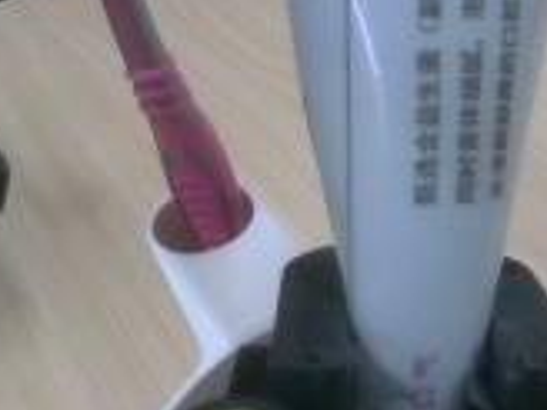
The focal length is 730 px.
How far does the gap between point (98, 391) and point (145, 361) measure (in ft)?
0.057

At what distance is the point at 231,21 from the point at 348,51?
0.341 m

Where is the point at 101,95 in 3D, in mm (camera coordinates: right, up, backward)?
(-84, 54, -371)

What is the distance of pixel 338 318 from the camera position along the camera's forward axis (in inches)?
3.27

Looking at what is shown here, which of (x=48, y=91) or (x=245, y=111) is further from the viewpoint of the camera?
(x=48, y=91)

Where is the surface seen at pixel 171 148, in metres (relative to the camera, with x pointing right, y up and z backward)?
(-0.016, 0.009, -0.121)

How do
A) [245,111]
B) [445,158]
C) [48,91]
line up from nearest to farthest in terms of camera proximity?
1. [445,158]
2. [245,111]
3. [48,91]

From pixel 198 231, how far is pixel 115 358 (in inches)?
5.65

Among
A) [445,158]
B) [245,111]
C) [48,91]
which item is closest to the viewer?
[445,158]

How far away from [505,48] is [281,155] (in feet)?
0.786

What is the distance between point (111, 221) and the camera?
11.76 inches

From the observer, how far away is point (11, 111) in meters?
0.376

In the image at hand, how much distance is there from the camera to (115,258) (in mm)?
283

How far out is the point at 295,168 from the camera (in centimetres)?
30.1

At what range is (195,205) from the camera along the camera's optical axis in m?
0.112

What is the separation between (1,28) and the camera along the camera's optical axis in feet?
1.465

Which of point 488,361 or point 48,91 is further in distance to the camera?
point 48,91

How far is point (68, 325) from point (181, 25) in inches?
8.05

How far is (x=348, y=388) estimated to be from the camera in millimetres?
74

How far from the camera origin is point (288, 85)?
347 millimetres

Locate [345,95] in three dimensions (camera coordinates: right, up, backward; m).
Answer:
(0.007, 0.011, -0.073)
